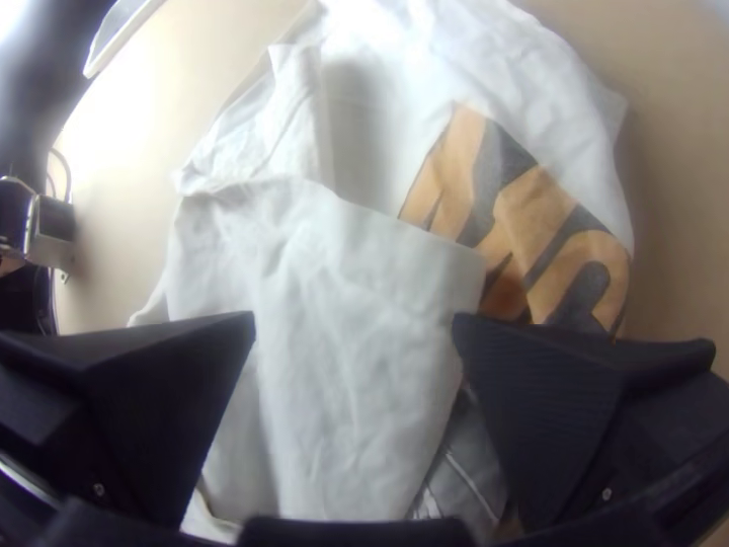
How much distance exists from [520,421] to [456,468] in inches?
2.63

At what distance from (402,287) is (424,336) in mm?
20

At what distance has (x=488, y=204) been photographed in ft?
0.420

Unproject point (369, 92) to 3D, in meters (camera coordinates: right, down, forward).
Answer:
(0.003, -0.106, 0.185)

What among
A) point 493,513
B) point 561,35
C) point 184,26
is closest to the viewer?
point 493,513

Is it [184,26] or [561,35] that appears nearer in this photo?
[561,35]

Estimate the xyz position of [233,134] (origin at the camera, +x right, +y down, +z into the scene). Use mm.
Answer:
(-90, -94, 212)

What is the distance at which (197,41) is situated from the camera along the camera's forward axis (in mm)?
272

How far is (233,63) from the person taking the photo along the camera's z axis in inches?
9.62

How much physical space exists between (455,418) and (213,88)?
11.73 inches

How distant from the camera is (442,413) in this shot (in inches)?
4.99

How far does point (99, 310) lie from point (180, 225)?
7.10 inches

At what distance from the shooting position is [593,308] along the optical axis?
0.107 metres

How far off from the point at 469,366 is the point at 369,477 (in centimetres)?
7.9

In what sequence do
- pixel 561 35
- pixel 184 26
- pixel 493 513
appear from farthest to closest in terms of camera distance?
pixel 184 26
pixel 561 35
pixel 493 513

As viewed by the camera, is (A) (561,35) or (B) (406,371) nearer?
(B) (406,371)

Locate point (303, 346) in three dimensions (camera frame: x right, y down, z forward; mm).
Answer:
(-27, 33, 151)

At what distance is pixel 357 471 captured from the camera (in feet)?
0.459

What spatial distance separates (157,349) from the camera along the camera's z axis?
5.5cm

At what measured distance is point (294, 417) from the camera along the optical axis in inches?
6.05

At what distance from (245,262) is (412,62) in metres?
0.143

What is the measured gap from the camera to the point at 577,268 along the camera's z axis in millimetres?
110
